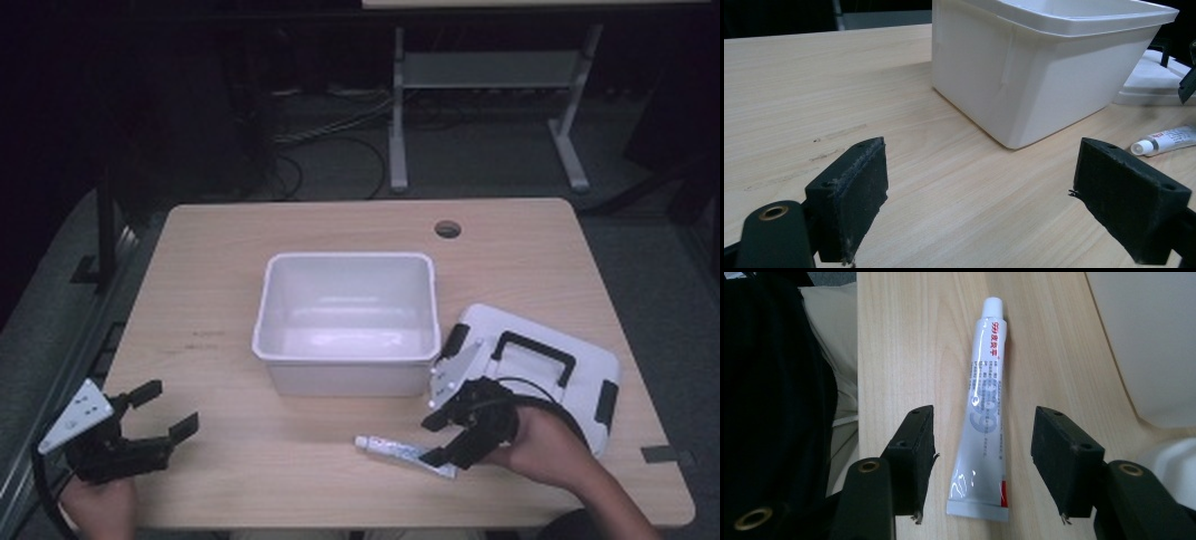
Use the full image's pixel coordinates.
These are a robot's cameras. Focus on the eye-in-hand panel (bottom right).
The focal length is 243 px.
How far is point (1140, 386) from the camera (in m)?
0.131
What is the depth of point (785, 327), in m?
0.255
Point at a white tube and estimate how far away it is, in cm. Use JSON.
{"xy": [984, 412], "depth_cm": 13.9}
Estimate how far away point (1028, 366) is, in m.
0.162
